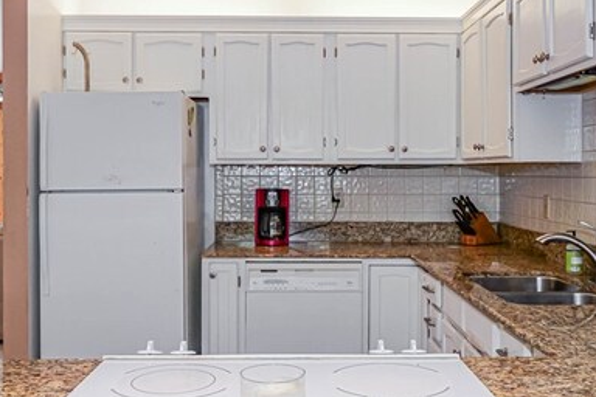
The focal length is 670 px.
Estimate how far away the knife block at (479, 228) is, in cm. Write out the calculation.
Edges: (460, 237), (498, 237)
True size ≈ 22.6 cm
Size in pixels = 498 − 460 = 38 px
Distance from the camera = focal length × true size / size in pixels = 670 × 22.6 / 38 = 398.5 cm
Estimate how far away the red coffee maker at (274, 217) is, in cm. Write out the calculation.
Edges: (272, 187), (271, 247)
True size ≈ 35.1 cm
Size in pixels = √((272 − 271)² + (247 − 187)²) = 60 px
Distance from the camera = focal length × true size / size in pixels = 670 × 35.1 / 60 = 391.9 cm
